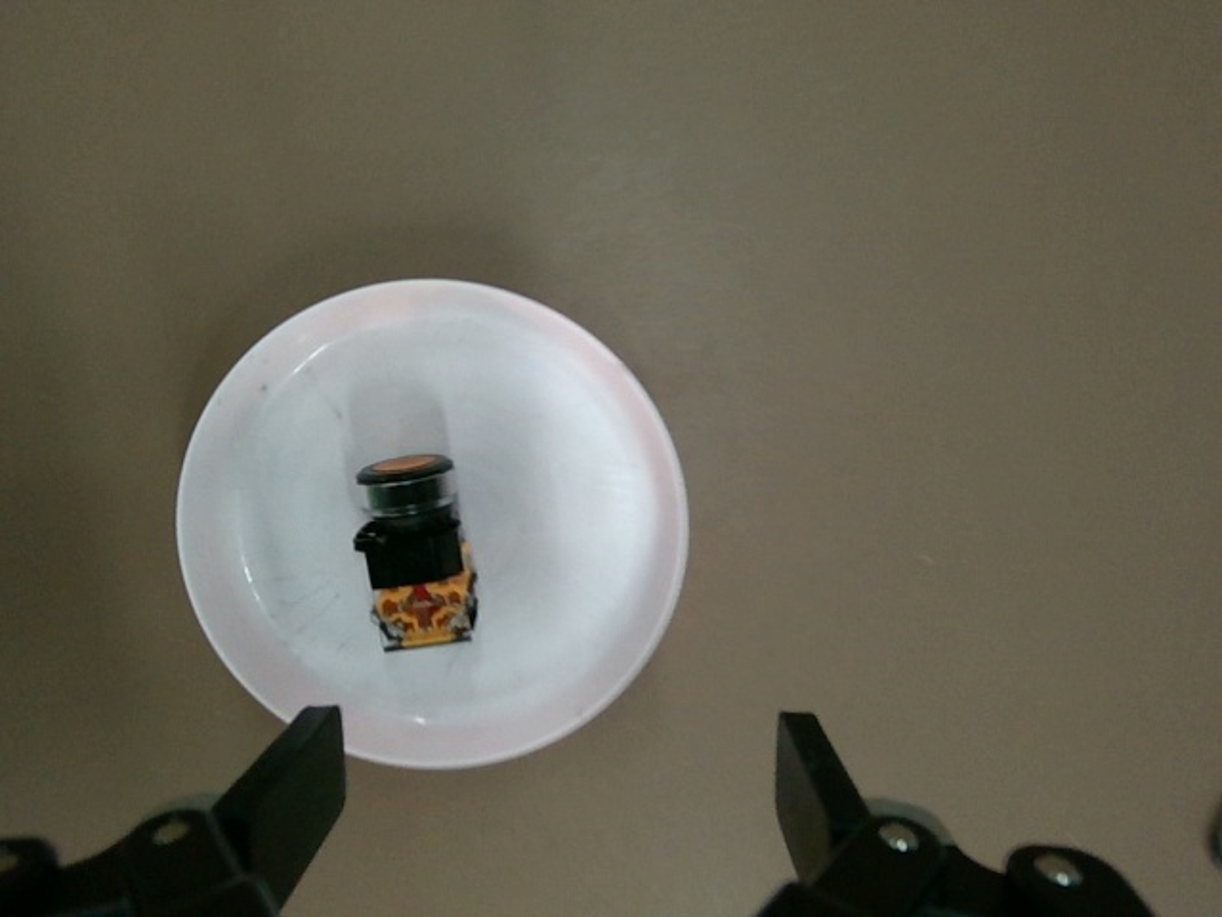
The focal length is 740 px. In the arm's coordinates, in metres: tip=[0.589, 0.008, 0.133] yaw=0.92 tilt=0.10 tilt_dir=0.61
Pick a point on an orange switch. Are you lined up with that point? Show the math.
Orange switch: pixel (411, 545)
Going straight down, the gripper lands at: (554, 566)
Gap right in the picture ≈ -0.051 m
Gap up in the picture ≈ 0.017 m
Picture right, in the arm's axes = (cos(yaw), sin(yaw)) = (cos(0.92), sin(0.92)) = (0.606, 0.796)
Picture up, in the arm's axes = (-sin(yaw), cos(yaw)) = (-0.796, 0.606)
Move = gap right × picture right + gap up × picture up = -0.051 × (0.606, 0.796) + 0.017 × (-0.796, 0.606) = (-0.044, -0.030) m
New position = tip + move = (0.589, 0.008) + (-0.044, -0.030) = (0.545, -0.022) m
Length of the move = √((-0.044)² + (-0.030)²) = 0.053 m
Lined up (within 0.02 m)? 0.053 ≥ 0.02, so no
